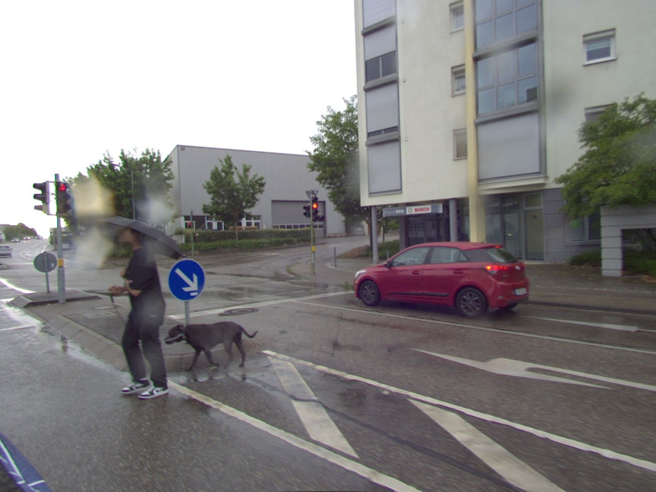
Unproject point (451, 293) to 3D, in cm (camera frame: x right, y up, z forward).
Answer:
(244, -91, 812)

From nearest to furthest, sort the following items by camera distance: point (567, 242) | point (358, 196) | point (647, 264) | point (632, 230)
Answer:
point (647, 264), point (632, 230), point (567, 242), point (358, 196)

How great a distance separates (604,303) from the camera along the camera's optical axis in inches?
344

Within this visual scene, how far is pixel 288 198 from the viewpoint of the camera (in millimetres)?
53943

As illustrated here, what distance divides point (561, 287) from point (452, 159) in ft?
28.1

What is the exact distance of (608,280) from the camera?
12056 millimetres

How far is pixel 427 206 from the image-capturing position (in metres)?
19.1

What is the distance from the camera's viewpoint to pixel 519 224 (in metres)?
19.0

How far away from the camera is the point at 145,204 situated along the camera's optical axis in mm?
38957

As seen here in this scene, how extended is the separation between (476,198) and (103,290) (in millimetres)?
15126

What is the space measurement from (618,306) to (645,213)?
5134 millimetres

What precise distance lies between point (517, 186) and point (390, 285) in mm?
10146

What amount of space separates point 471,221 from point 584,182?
5.07 metres

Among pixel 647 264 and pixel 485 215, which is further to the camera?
pixel 485 215

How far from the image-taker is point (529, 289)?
812 centimetres

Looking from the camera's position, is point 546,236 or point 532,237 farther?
point 532,237

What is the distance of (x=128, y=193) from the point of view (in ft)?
129

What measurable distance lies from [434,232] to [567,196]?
363 inches

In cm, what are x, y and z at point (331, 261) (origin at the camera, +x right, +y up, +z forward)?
(21, -93, 2517)

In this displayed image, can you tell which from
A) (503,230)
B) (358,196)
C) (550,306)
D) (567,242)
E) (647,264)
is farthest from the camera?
(358,196)

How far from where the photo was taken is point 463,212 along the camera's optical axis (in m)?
17.7

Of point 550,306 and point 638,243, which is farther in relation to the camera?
point 638,243

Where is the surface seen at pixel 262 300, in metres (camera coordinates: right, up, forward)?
(-1.81, -1.46, 11.29)
